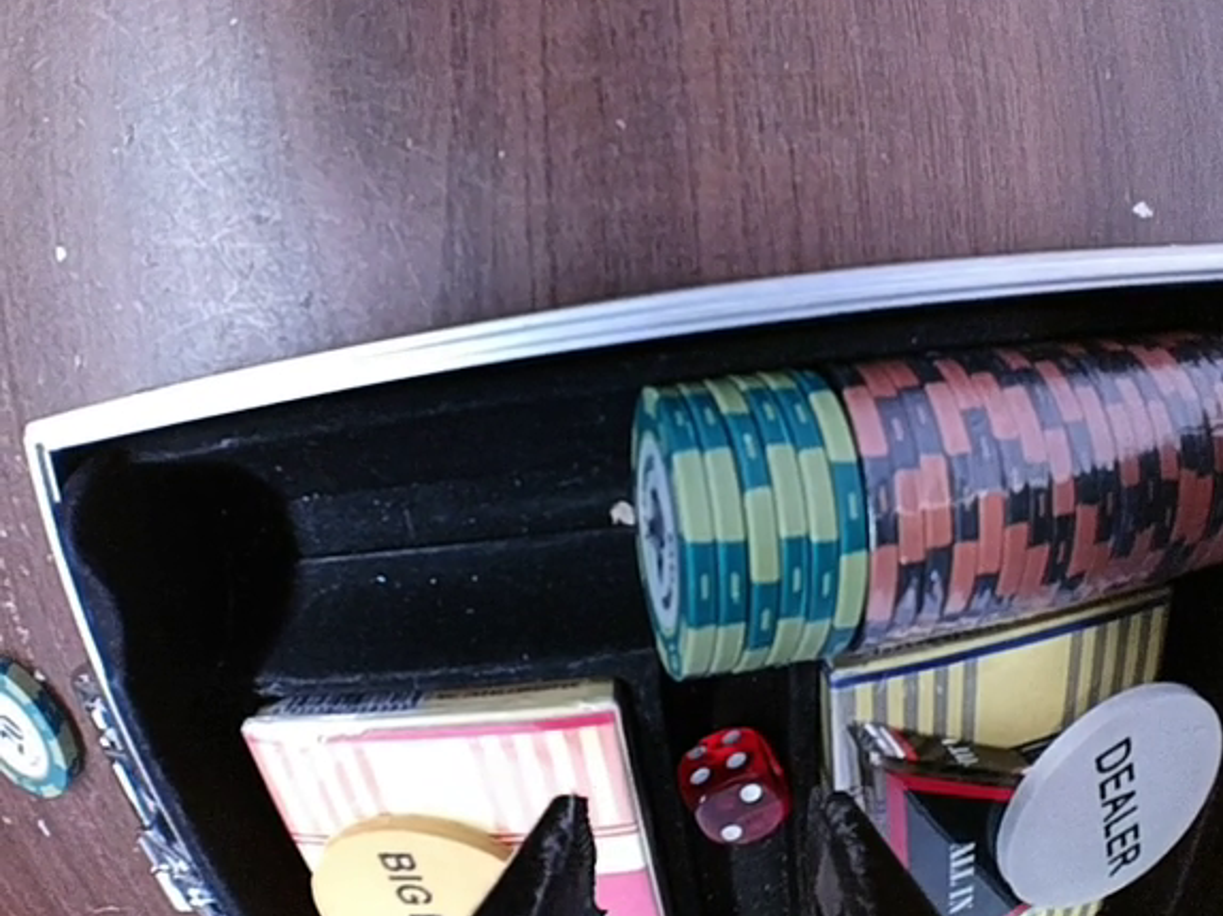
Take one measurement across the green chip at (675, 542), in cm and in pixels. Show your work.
Actual size ≈ 3.5 cm
Endpoints: (659, 391), (690, 675)
Size in pixels = √((690 - 659)² + (675 - 391)²) = 286 px
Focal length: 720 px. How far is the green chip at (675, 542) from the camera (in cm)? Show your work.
Distance = focal length · actual size / size in pixels = 720 · 3.5 / 286 = 8.8 cm
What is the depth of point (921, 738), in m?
0.10
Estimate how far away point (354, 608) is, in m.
0.11
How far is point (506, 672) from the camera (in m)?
0.10
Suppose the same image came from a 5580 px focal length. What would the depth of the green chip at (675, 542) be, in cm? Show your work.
Distance = focal length · actual size / size in pixels = 5580 · 3.5 / 286 = 68.3 cm
